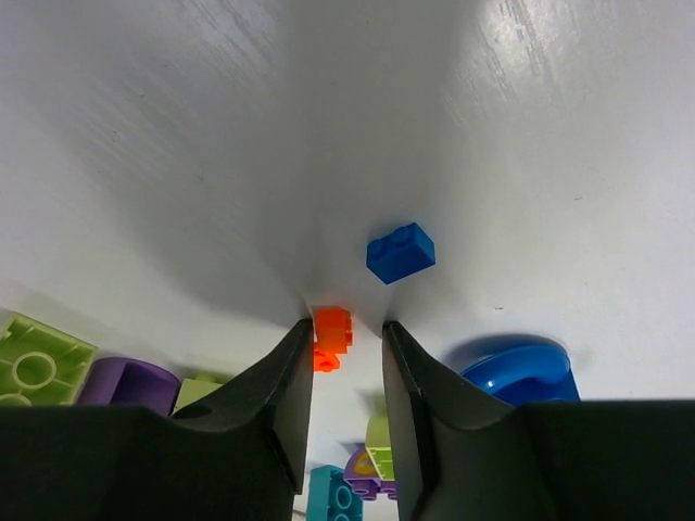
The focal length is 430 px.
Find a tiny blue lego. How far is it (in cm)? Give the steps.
Location: (402, 254)
Endpoints: (367, 267), (431, 240)
Span in the image = sqrt((431 - 367)**2 + (267 - 240)**2) = 69 px
Real span ~ 1.8 cm
Depth = focal length * real span / span in the image = 430 * 1.8 / 69 = 11.2 cm
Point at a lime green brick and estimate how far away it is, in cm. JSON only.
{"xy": [377, 442], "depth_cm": 17.7}
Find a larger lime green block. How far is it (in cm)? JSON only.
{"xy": [45, 363], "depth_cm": 15.5}
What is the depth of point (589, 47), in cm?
7.5
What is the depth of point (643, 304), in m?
0.13
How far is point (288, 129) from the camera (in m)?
0.09
